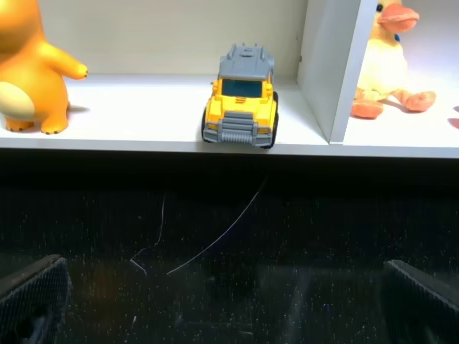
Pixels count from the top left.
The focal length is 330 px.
- For my lab report, what is the width of the yellow toy truck at (241, 111)? Roughly is fine.
- 2 in
- Report the depth value at the yellow toy truck at (241, 111). Roughly is fine.
- 10 in
